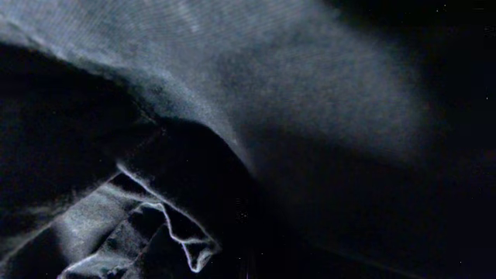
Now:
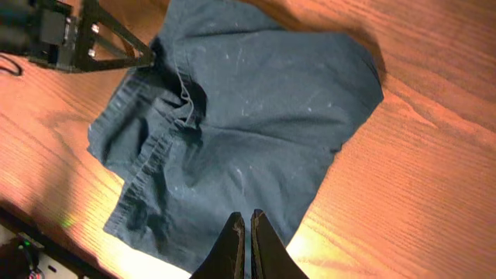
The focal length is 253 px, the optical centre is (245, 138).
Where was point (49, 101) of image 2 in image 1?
out of view
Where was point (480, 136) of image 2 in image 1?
out of view
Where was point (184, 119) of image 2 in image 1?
[151, 230]
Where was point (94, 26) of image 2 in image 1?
out of view
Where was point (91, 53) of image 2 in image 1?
out of view
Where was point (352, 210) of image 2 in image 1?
out of view
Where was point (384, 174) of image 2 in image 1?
out of view
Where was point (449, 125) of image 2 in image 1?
out of view
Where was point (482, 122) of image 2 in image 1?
out of view
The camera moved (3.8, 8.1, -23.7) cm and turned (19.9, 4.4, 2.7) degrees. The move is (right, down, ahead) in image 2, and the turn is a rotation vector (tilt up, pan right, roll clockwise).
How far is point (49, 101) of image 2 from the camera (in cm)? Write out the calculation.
Same point in image 1: out of view, so can't triangulate
Estimated depth ≈ 37.3 cm
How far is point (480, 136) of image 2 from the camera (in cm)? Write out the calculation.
Same point in image 1: out of view, so can't triangulate
Estimated depth ≈ 26.5 cm
